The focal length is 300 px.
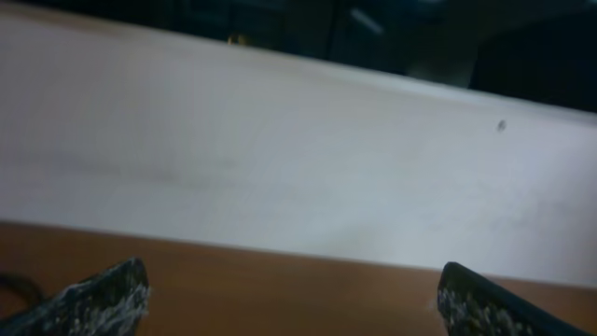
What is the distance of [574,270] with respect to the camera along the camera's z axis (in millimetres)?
712

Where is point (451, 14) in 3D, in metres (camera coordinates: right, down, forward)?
(0.315, -0.317, 0.618)

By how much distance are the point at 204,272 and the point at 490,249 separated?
615 millimetres

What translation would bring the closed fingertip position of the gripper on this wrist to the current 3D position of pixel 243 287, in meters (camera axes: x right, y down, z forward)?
(-0.090, 0.162, 0.404)

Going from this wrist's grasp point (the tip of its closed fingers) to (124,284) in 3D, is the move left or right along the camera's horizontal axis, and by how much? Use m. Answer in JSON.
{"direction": "left", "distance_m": 0.046}

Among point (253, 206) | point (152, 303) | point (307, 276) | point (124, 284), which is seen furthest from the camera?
point (253, 206)

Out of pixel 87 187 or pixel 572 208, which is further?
pixel 572 208

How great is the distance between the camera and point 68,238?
54.6 cm

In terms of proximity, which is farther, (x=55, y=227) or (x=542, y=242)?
(x=542, y=242)

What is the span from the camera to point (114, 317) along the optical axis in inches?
3.08

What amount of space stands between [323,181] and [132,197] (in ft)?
1.213

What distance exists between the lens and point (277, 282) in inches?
20.72

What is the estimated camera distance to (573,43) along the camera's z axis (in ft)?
2.134

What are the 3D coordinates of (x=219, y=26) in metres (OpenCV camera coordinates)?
(-0.154, -0.274, 0.582)

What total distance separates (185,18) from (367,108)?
38.8cm

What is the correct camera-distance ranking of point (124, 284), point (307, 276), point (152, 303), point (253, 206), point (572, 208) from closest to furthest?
1. point (124, 284)
2. point (152, 303)
3. point (307, 276)
4. point (253, 206)
5. point (572, 208)

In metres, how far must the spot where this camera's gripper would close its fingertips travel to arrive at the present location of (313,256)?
0.567

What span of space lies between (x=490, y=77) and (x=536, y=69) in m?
0.108

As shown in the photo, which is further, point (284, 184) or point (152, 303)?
point (284, 184)

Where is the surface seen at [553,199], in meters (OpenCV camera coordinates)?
(0.564, 0.068, 0.664)

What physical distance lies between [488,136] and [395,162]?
0.202 metres

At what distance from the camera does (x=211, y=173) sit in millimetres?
583

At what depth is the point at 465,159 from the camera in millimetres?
623

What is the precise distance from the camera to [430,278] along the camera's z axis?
62.8 centimetres

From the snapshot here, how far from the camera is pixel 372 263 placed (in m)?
0.654

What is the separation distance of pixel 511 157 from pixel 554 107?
13.9 cm

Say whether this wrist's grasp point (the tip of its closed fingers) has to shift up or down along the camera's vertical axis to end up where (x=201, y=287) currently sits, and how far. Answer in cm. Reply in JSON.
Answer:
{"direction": "down", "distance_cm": 15.5}
